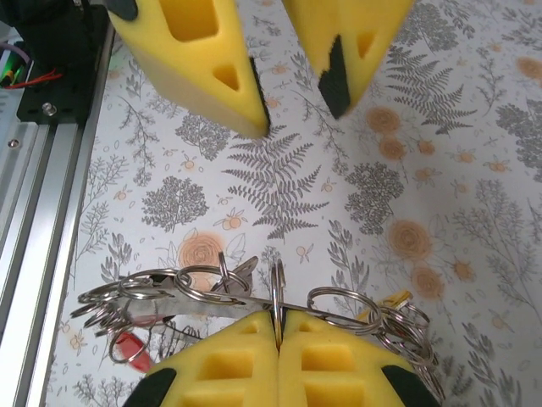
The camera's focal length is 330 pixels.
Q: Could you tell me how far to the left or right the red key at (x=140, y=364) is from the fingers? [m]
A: 0.103 metres to the left
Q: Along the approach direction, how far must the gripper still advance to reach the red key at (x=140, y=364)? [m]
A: 0.107 metres
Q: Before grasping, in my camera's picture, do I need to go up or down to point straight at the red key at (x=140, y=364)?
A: down
